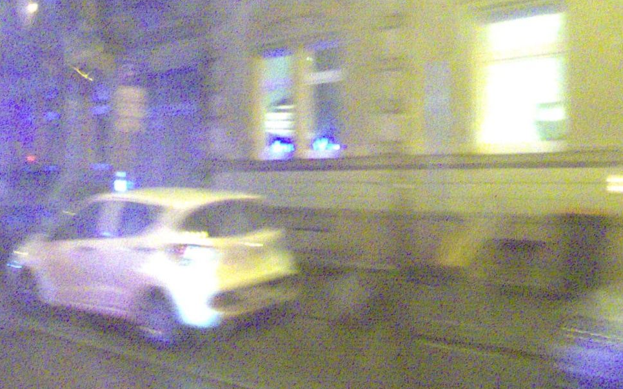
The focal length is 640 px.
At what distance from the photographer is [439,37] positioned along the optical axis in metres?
9.43

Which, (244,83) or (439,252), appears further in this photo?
(244,83)

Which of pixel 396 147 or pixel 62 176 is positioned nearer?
pixel 396 147

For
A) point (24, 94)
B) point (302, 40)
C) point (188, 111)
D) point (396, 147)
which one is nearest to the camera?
point (396, 147)

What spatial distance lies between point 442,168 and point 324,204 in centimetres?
209

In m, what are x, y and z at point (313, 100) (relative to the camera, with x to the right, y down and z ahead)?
(0.03, -1.59, 11.18)

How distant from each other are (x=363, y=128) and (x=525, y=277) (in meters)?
3.17

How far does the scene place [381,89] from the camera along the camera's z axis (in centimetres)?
983

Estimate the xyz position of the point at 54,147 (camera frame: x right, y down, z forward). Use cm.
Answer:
(-690, -121, 1684)

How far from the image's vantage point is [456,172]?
30.4ft

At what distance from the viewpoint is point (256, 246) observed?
648 cm

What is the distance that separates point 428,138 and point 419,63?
1.09m

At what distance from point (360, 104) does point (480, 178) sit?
7.16 ft

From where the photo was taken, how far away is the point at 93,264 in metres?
6.61

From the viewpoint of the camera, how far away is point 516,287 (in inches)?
339

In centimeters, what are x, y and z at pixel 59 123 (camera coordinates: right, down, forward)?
(-622, -171, 1545)

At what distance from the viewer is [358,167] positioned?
996 centimetres

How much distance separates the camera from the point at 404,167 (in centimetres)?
967

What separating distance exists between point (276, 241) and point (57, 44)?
30.4ft

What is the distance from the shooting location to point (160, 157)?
44.5 feet

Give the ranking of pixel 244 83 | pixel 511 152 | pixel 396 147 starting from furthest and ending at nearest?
1. pixel 244 83
2. pixel 396 147
3. pixel 511 152

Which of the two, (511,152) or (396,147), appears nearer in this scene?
(511,152)

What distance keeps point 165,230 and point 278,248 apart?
1322 mm
